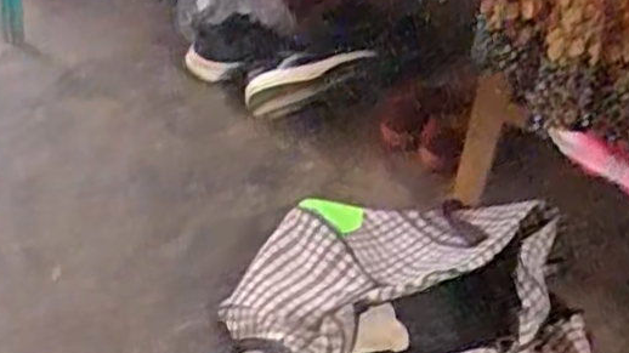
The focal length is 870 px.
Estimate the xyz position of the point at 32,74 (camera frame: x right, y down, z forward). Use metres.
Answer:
(-0.464, -0.167, 1.433)

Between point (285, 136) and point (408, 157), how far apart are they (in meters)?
0.194

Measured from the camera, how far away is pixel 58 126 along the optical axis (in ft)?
4.469

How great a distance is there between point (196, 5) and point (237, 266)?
0.511m

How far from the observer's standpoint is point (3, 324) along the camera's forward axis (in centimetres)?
110.1

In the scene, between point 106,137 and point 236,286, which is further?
point 106,137

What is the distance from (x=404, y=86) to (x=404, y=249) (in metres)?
0.339

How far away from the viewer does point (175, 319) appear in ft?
3.714

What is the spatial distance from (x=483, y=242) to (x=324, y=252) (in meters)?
0.210

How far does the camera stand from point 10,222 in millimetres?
1218

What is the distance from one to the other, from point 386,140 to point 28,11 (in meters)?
0.649

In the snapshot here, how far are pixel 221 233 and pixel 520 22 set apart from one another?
0.515 metres

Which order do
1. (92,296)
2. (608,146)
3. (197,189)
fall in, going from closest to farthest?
1. (608,146)
2. (92,296)
3. (197,189)

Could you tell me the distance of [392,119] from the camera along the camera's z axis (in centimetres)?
138.3

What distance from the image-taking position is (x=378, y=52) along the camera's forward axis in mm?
1423

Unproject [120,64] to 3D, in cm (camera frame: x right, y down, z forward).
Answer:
(-32.4, -18.6, 146.2)

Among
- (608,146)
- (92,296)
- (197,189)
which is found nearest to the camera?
(608,146)

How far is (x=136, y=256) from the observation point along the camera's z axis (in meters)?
1.214

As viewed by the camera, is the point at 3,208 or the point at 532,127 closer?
the point at 532,127

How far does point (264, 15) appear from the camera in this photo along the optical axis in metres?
1.478

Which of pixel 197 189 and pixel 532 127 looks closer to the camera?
pixel 532 127

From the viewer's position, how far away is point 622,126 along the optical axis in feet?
3.335

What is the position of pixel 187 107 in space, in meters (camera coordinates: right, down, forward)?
(-0.202, -0.109, 1.389)
